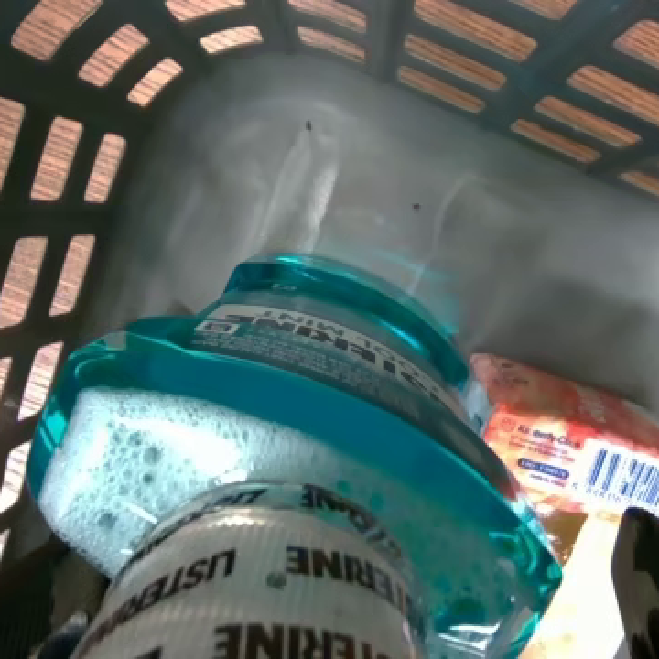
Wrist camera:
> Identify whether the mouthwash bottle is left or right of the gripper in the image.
left
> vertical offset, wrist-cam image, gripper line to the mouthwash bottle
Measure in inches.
up 0.8 inches
